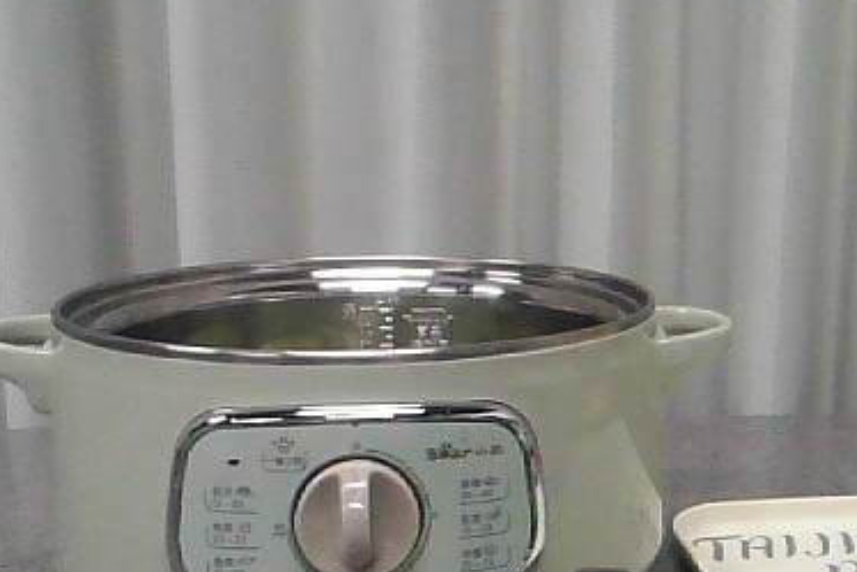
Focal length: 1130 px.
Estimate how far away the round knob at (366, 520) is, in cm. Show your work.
Real size ≈ 3.8 cm
Endpoints: (295, 520), (421, 520)
Apparent size = 421 − 295 = 126 px
Depth = focal length × real size / apparent size = 1130 × 3.8 / 126 = 34.1 cm
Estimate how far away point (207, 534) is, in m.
0.357
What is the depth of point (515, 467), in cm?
37.0
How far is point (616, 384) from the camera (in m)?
0.411
